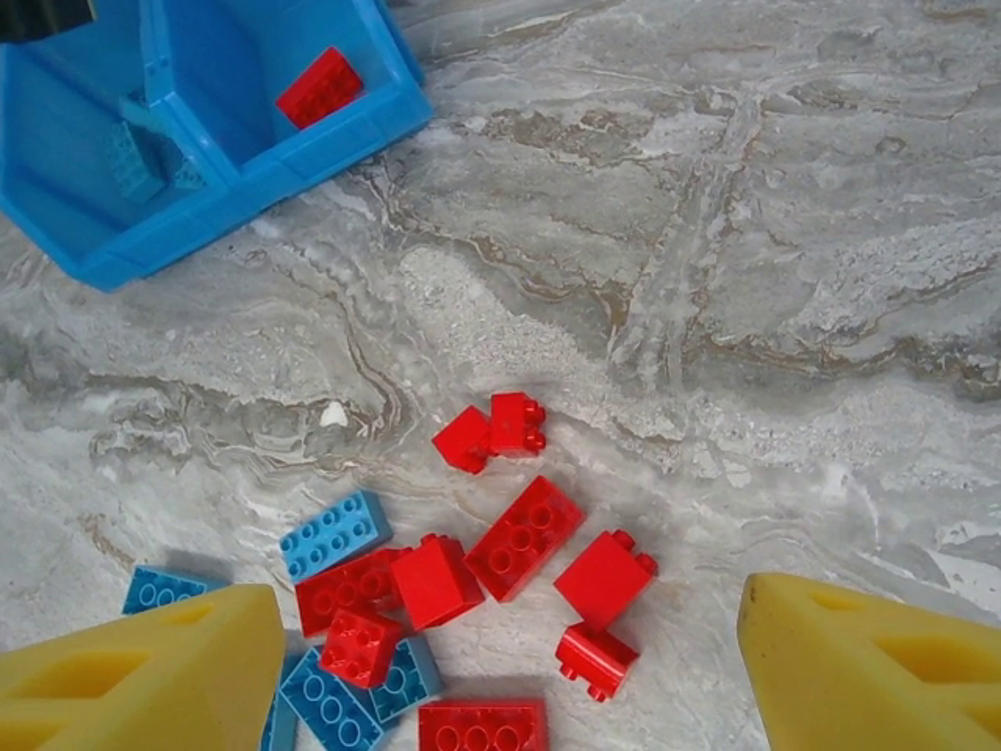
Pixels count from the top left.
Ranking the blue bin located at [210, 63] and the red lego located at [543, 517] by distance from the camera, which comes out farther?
Comparing how far the blue bin located at [210, 63] and the red lego located at [543, 517] are from the camera, the farther is the blue bin.
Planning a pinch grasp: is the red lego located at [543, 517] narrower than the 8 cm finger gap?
Yes.
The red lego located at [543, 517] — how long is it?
The span of the red lego located at [543, 517] along its longest direction is 6.4 cm.
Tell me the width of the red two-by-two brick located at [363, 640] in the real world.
The red two-by-two brick located at [363, 640] measures 3.7 cm across.
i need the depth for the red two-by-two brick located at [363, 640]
The red two-by-two brick located at [363, 640] sits 31.5 cm from the camera.
